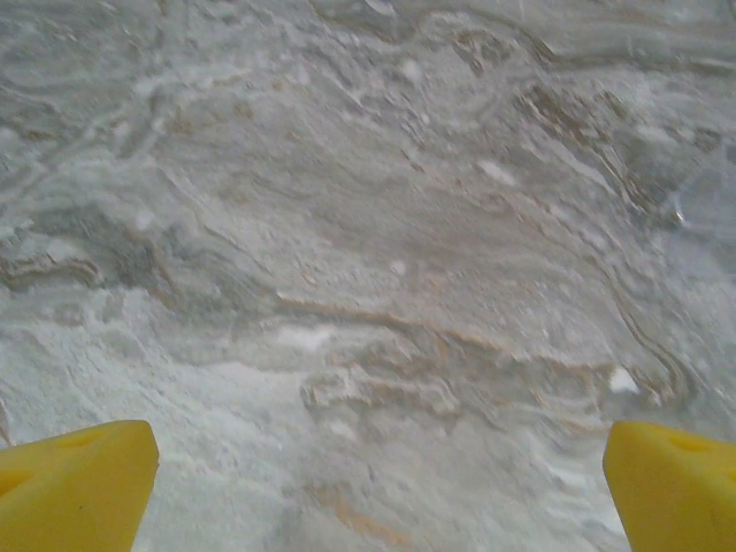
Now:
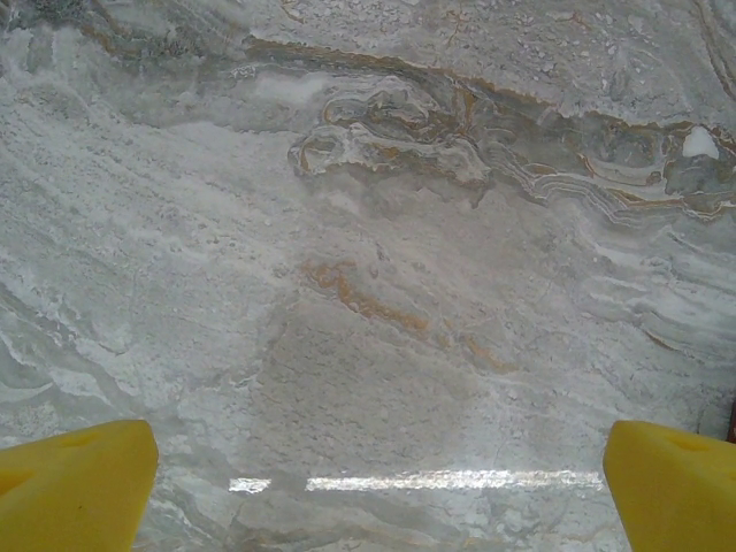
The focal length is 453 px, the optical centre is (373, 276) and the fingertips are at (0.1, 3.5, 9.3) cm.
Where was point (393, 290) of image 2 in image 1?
[382, 507]
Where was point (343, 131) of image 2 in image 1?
[344, 372]
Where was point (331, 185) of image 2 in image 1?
[333, 416]
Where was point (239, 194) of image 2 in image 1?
[258, 423]
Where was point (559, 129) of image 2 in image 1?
[513, 369]
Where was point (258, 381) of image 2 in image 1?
out of view
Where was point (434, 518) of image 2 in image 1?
out of view
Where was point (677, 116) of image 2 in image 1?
[603, 359]
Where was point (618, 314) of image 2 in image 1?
[571, 529]
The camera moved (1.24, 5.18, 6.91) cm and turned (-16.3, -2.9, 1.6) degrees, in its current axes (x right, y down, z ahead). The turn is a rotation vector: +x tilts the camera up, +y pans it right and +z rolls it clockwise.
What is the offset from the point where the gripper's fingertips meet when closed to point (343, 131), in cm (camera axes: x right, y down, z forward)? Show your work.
In image 1: (344, 372)
Lens distortion: small
Without the rotation = (344, 372) rotated by (16.3, 2.9, -1.6) degrees = (368, 242)
Disparity in y = 242 − 131 = 111 px
Pixels from centre = 242 − 276 = -34 px
Depth = (focal length × move down − pixels from centre × move ahead) ÷ disparity = (453 × 5.18 − (-34) × 6.91) ÷ 111 = (2346.54 − (-234.94)) ÷ 111 = 2581.48 ÷ 111 = 23.3 cm
Right of the camera = (x − centre x) × depth ÷ focal length = (343 − 373) × 23.3 ÷ 453 = -1.5 cm
Down from the camera = (y − centre y) × depth ÷ focal length = (131 − 276) × 23.3 ÷ 453 = -7.5 cm
From the fingertips = (right, down, depth) − fingertips = (-1.5, -7.5, 23.3) − (0.1, 3.5, 9.3) = (-1.6, -11.0, 14.0) cm
Between the fingers? no
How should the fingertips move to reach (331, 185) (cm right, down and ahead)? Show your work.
In image 1: (333, 416)
Lens distortion: small
Without the rotation = (333, 416) rotated by (16.3, 2.9, -1.6) degrees = (359, 283)
Disparity in y = 283 − 185 = 98 px
Pixels from centre = 283 − 276 = 7 px
Depth = (focal length × move down − pixels from centre × move ahead) ÷ disparity = (453 × 5.18 − 7 × 6.91) ÷ 98 = (2346.54 − 48.37) ÷ 98 = 2298.17 ÷ 98 = 23.5 cm
Right of the camera = (x − centre x) × depth ÷ focal length = (331 − 373) × 23.5 ÷ 453 = -2.2 cm
Down from the camera = (y − centre y) × depth ÷ focal length = (185 − 276) × 23.5 ÷ 453 = -4.7 cm
From the fingertips = (right, down, depth) − fingertips = (-2.2, -4.7, 23.5) − (0.1, 3.5, 9.3) = (-2.3, -8.2, 14.2) cm
Between the fingers? no
